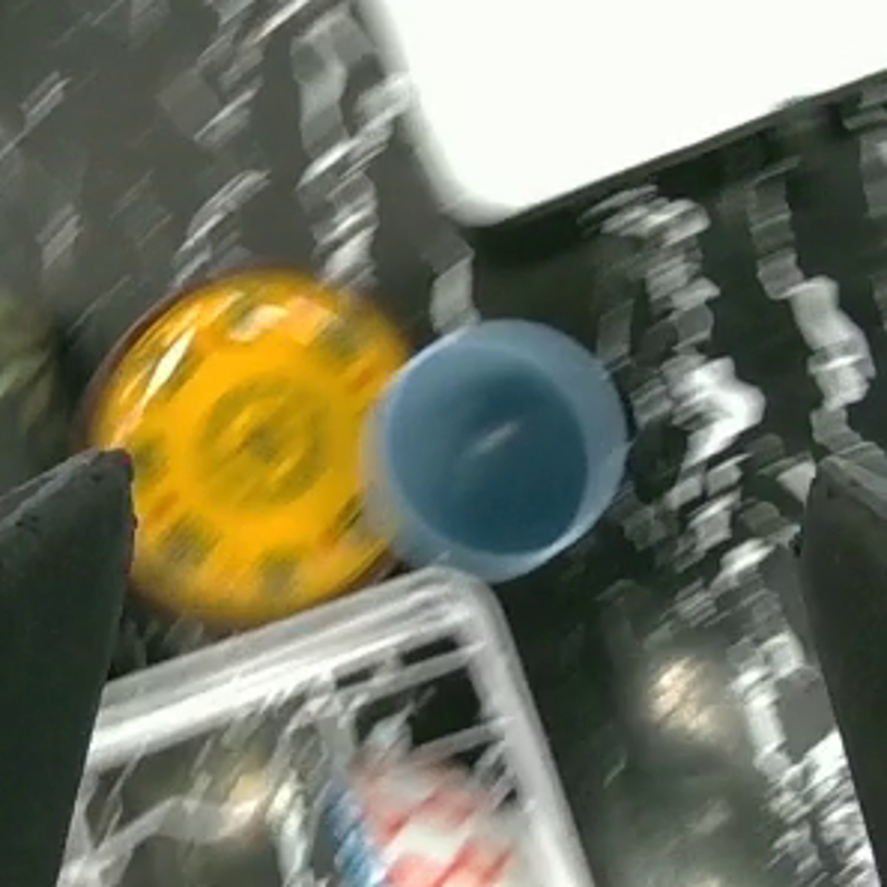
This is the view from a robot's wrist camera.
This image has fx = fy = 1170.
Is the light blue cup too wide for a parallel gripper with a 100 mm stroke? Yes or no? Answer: no
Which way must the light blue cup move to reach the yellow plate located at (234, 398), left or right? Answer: left
